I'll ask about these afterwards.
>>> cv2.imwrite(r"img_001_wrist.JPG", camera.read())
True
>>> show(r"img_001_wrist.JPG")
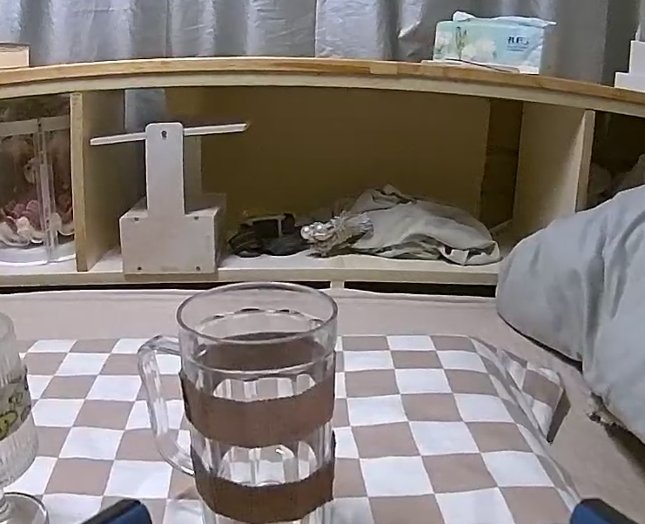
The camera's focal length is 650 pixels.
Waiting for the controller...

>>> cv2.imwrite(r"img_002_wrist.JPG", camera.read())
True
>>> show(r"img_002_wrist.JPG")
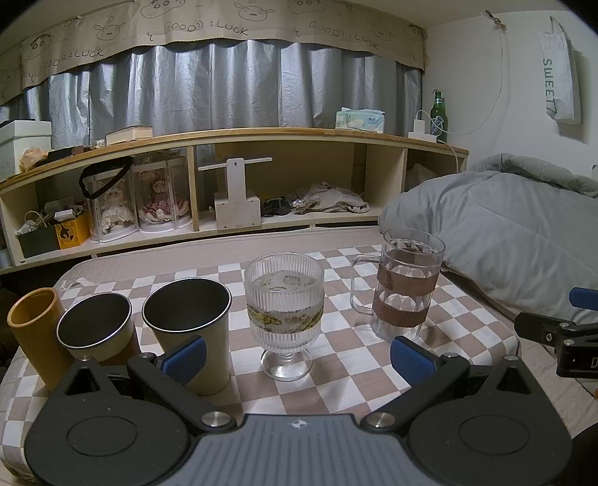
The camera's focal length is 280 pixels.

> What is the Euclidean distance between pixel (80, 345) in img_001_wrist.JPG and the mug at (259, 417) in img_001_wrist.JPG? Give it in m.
Around 0.324 m.
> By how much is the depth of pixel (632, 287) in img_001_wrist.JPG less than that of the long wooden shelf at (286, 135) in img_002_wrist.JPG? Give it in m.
0.119 m.
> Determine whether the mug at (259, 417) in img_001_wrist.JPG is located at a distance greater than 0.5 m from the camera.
No.
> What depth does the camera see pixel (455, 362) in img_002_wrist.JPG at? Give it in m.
Around 0.085 m.
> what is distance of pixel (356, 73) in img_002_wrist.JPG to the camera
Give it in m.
Around 0.939 m.
